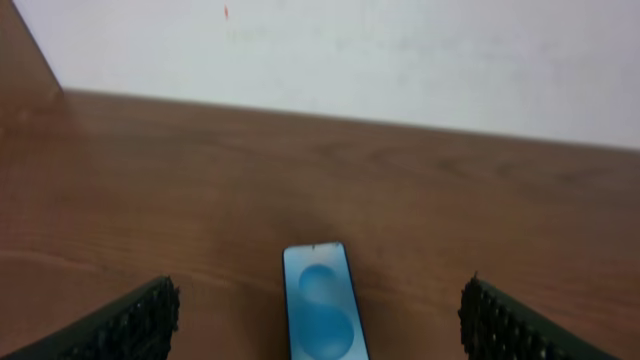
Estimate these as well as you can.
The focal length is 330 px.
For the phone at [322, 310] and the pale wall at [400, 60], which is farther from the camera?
The pale wall.
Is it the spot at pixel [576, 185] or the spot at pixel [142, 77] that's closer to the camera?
The spot at pixel [576, 185].
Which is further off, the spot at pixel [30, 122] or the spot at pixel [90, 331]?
The spot at pixel [30, 122].
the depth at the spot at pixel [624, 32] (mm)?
459 mm.
